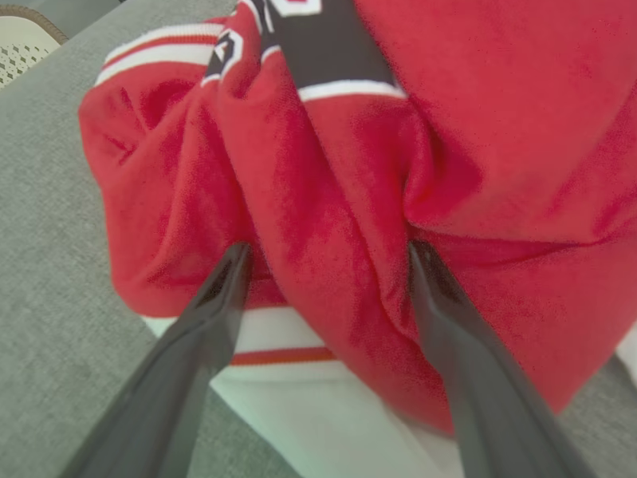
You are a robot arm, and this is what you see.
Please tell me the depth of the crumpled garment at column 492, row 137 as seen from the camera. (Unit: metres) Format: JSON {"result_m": 0.08}
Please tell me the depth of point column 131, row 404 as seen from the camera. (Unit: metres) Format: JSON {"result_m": 0.06}
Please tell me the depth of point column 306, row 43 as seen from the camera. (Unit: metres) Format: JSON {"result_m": 0.08}
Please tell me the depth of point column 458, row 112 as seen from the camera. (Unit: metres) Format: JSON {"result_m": 0.08}
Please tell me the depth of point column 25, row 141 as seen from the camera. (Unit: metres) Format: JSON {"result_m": 0.14}
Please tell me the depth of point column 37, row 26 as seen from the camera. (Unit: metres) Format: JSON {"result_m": 0.44}
